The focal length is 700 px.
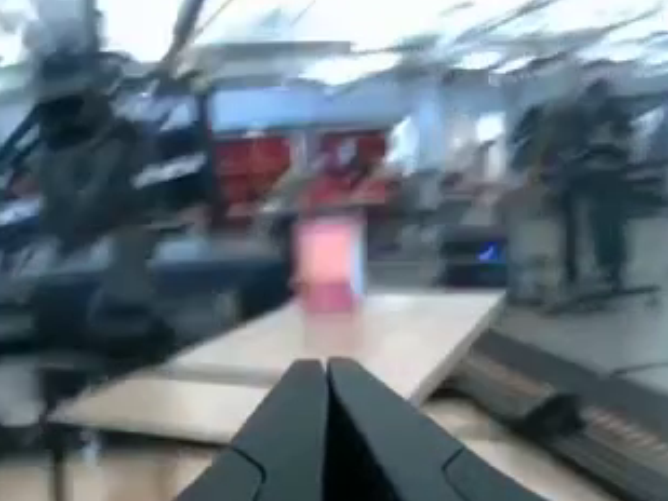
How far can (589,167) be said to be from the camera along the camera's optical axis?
4.269m

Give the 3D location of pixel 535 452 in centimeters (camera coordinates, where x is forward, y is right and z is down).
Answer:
(66.2, 18.2, 18.6)

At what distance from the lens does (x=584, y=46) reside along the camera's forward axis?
13.746 feet

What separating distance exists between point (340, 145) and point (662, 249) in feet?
6.623

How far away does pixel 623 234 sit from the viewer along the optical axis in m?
4.346

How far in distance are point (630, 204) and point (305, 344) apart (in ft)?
13.712

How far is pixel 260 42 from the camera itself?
154.10 inches

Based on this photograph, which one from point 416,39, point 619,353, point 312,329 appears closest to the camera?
point 312,329

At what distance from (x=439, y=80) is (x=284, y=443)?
164.57 inches

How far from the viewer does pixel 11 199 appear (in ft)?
1.609

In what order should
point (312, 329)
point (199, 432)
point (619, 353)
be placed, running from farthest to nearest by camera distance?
point (619, 353) > point (312, 329) > point (199, 432)

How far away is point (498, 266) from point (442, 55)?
1.265 metres

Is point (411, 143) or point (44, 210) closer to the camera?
point (44, 210)

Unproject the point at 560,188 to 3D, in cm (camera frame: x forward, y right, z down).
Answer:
(426.8, 129.8, -35.3)

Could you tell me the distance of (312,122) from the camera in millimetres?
3994

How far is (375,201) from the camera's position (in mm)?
4099

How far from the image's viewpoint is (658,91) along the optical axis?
4.259 metres

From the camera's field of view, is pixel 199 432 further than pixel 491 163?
No

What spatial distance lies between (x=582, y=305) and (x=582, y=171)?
806 millimetres

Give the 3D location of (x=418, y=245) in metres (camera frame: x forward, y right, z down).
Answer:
(4.174, 0.473, -0.028)

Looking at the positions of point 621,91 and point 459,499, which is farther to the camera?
point 621,91

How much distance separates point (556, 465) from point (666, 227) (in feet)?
13.594

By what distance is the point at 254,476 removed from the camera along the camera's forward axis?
0.066 metres
